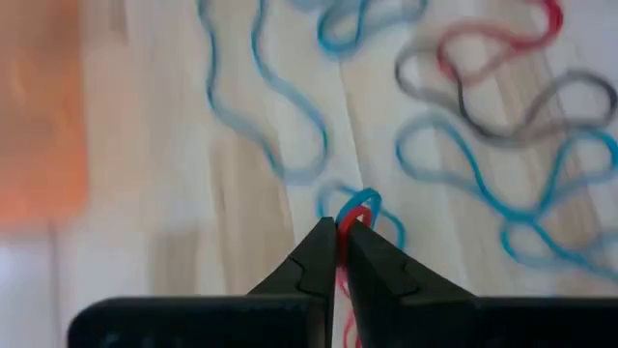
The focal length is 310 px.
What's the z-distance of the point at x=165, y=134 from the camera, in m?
The depth is 0.191 metres.
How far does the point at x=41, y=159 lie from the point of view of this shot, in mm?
It's 190 millimetres away.
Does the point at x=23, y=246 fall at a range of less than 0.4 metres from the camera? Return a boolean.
True
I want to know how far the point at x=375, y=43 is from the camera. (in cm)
The point at x=375, y=43 sits about 19.2 centimetres away.
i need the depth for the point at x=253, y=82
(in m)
Around 0.193 metres.
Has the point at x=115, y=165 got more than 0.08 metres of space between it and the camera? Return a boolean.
True
